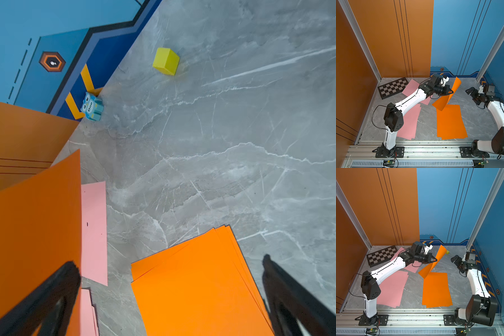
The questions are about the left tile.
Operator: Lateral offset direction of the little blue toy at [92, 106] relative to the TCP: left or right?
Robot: Left.
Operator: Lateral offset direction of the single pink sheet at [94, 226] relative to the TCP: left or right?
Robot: Left.
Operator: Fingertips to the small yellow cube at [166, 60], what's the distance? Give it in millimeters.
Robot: 295 mm.
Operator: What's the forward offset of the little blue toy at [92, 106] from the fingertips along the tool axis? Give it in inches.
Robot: 15.8 in.
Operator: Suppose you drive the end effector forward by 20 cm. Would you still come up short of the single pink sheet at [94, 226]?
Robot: Yes.
